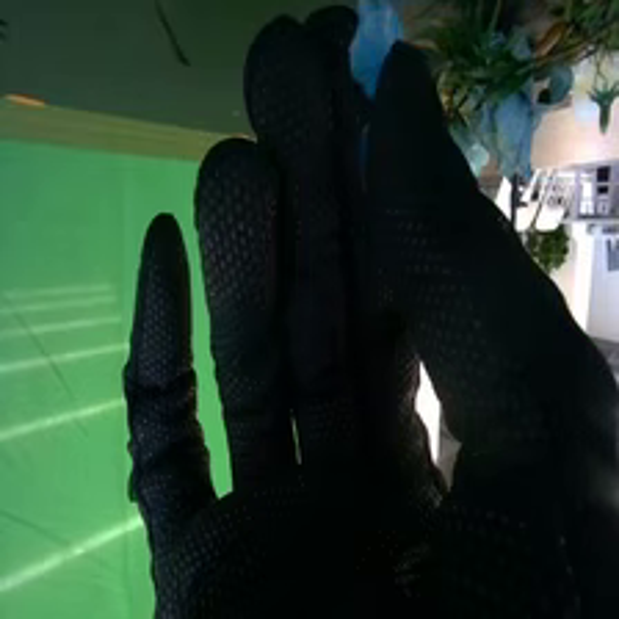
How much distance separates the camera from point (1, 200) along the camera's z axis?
539 mm

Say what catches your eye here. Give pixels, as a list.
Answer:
- blue flower (374, 42)

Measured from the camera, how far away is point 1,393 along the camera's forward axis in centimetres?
55.7
